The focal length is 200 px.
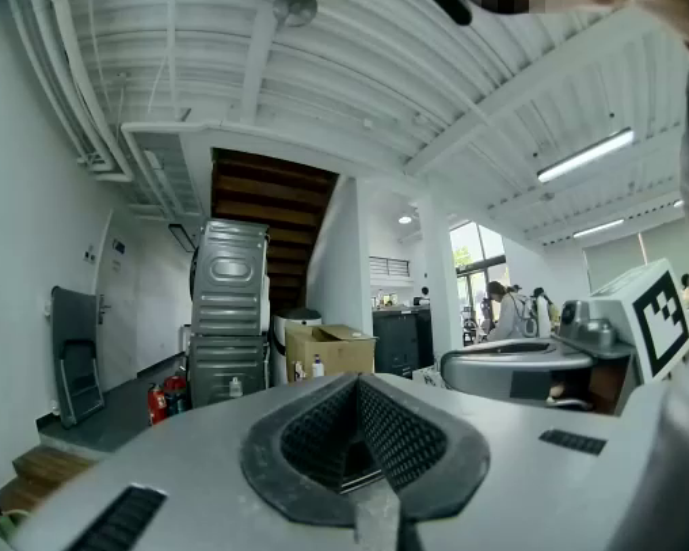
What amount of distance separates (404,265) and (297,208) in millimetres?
4114

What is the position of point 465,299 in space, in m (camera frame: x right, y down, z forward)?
(3.961, 0.782, 6.050)

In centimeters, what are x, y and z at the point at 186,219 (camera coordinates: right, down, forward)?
(-222.7, -78.9, 244.2)

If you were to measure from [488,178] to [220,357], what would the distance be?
332.7 cm

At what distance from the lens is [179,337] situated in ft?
12.687

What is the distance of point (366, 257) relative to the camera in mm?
1797

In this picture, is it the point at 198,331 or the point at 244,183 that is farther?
the point at 244,183

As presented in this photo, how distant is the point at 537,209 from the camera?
8.672 feet

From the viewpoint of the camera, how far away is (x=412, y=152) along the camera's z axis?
1.864 metres

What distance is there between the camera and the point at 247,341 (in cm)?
129.7

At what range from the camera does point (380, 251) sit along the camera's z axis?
209.27 inches

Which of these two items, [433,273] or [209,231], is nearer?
[209,231]

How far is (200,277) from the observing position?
122.7 cm

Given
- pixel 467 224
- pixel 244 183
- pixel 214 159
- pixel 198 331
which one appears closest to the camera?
pixel 198 331

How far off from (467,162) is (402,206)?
103.36 inches

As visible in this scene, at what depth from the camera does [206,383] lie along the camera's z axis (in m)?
1.116

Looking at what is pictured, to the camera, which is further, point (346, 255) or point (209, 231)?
point (346, 255)

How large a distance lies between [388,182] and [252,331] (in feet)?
6.082

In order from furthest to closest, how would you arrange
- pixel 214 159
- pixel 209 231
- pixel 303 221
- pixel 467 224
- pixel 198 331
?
pixel 467 224, pixel 303 221, pixel 214 159, pixel 209 231, pixel 198 331

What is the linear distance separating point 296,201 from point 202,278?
4.233ft

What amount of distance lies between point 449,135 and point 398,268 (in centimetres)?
421.7

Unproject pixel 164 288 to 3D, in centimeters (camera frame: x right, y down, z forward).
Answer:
(-330.3, 23.5, 309.4)

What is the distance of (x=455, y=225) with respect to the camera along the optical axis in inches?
232.24
